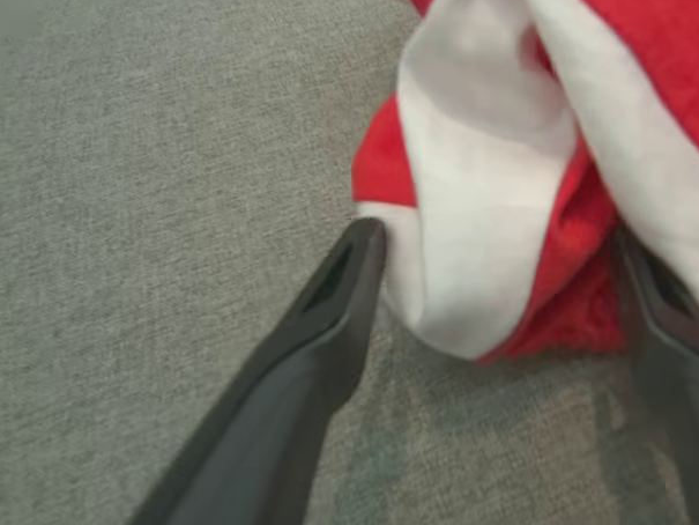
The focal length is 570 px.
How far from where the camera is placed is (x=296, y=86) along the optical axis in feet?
0.61

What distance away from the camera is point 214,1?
229 mm

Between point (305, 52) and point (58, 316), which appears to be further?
point (305, 52)

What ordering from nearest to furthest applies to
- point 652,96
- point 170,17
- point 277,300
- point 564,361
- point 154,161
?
1. point 652,96
2. point 564,361
3. point 277,300
4. point 154,161
5. point 170,17

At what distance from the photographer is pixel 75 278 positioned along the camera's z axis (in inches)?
6.29

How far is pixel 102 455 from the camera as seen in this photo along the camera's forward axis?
0.13 m

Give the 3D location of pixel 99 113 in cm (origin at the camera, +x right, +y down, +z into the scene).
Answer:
(-7.9, -4.8, 19.7)

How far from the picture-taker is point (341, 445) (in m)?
0.12

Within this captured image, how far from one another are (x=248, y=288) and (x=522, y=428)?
0.239 feet

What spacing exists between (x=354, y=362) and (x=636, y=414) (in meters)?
0.06

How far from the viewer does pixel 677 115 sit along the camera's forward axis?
0.07 m

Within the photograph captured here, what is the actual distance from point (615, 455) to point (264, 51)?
167mm

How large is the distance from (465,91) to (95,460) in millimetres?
107

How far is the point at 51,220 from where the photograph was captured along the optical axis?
0.17m

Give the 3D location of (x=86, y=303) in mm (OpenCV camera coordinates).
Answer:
(-63, 9, 155)

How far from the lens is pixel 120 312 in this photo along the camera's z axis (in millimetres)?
151

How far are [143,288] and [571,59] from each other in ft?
0.39

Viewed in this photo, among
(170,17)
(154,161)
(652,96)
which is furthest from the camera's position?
(170,17)

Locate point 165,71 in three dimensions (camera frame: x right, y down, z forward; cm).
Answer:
(-6.2, -6.6, 20.4)

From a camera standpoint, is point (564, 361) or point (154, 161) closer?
point (564, 361)

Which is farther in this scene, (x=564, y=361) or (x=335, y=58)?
(x=335, y=58)

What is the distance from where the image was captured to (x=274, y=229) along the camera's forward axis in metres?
0.15
